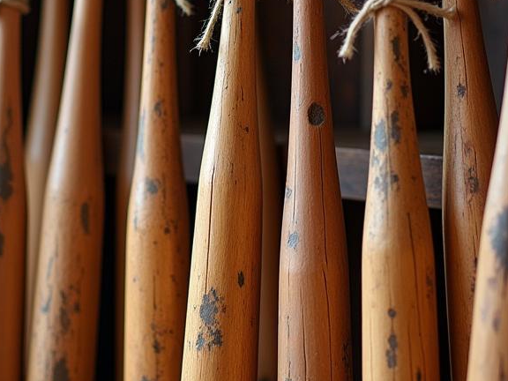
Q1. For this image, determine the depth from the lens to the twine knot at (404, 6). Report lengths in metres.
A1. Its depth is about 1.73 metres.

